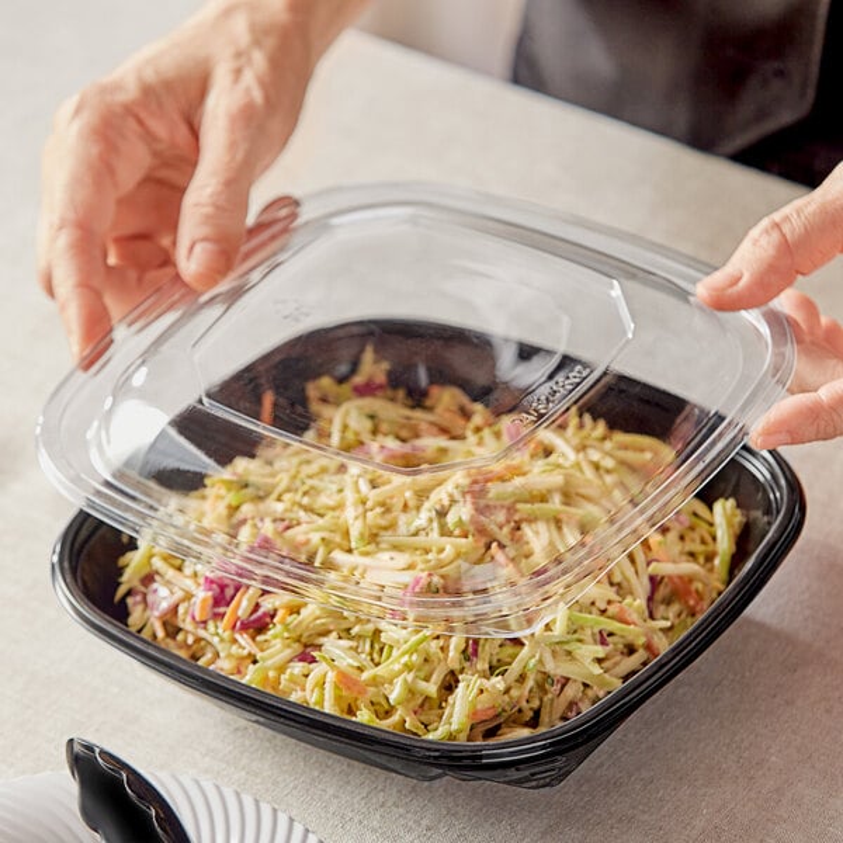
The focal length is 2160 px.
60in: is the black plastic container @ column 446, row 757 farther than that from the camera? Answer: No.
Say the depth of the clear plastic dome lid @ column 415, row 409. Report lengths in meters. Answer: Looks like 0.764m.
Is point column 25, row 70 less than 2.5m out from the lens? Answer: Yes.
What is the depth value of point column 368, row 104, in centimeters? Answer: About 101.1cm from the camera.
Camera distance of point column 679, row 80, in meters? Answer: Depth: 0.987m.
